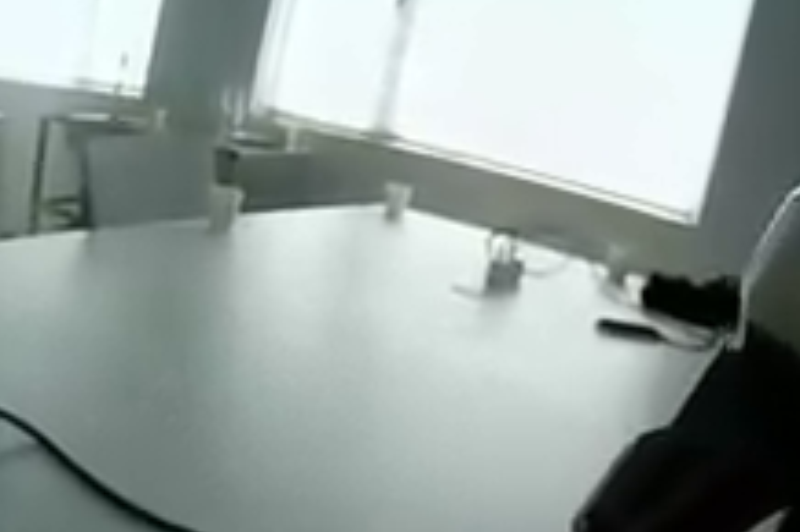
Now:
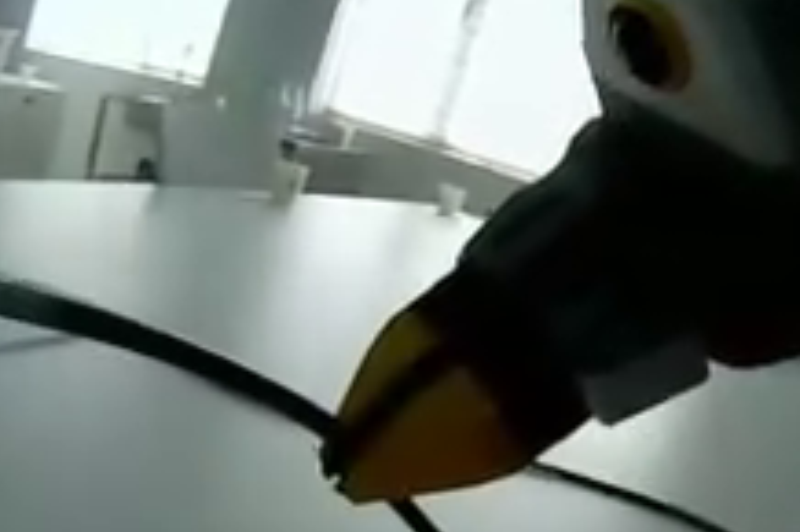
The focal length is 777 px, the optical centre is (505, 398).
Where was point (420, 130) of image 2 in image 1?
[363, 123]
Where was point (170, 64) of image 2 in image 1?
[108, 77]
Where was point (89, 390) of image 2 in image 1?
[17, 527]
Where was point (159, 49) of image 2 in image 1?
[96, 63]
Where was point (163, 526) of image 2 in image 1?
out of view
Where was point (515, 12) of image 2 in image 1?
out of view
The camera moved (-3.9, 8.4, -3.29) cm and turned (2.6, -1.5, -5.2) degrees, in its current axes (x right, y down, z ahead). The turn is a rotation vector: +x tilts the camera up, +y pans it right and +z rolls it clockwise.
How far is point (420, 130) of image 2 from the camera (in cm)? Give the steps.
Match in image 1: (363, 123)
Lens distortion: too large to triangulate
Depth by eye ~ 296.5 cm
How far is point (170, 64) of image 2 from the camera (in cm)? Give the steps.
Match in image 1: (108, 77)
Lens distortion: too large to triangulate
Depth by eye ~ 353.1 cm
